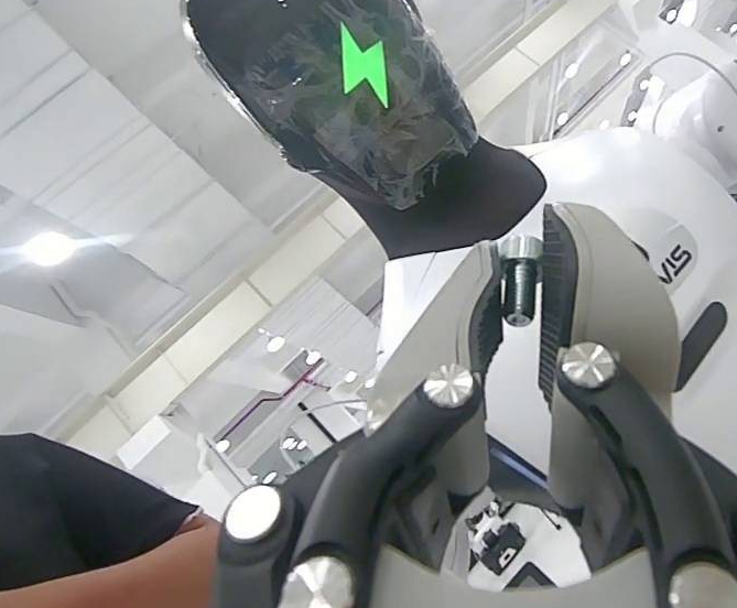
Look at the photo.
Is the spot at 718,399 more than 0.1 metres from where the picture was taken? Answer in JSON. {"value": true}
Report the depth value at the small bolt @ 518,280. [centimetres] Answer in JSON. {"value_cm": 11.3}
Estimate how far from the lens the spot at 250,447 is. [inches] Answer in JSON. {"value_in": 197.6}
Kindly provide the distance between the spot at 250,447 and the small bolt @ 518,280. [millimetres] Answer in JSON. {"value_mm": 5131}
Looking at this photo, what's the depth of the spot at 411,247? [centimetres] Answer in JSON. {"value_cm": 43.2}
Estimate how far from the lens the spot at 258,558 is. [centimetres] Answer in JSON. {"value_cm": 7.7}
